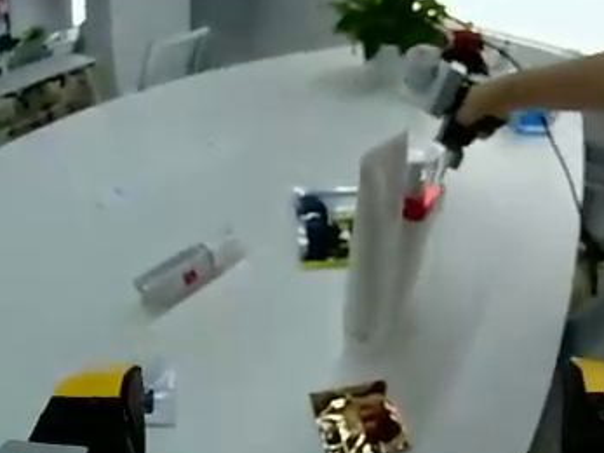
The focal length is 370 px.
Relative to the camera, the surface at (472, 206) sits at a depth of 0.481 m.
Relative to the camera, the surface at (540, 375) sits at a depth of 0.258 m.
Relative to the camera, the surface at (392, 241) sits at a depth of 0.232 m.
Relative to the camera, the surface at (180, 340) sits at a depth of 0.309 m.
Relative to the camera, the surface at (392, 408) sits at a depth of 0.253 m.
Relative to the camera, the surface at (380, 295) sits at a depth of 0.251 m.
